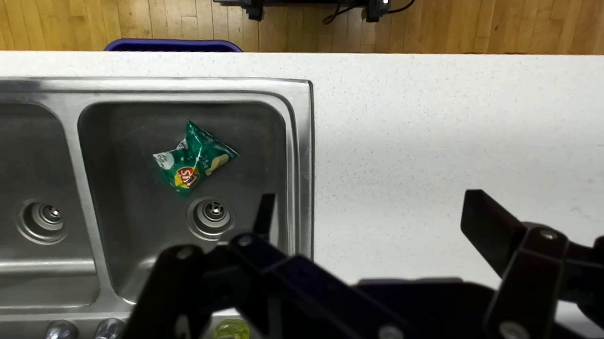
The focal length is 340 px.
From where the picture was taken, the green packet at (x=193, y=159) is about 68.5 centimetres away.
Between the spot at (x=231, y=82) and the green packet at (x=193, y=159), the distance is 19.9 centimetres.
Measured from the camera, the spot at (x=231, y=82) is 56.9 centimetres away.
The steel sink at (x=302, y=141) lies at roughly 60.8 centimetres from the camera.
Along the camera's viewing axis, the spot at (x=421, y=96) is 59.3 centimetres out.
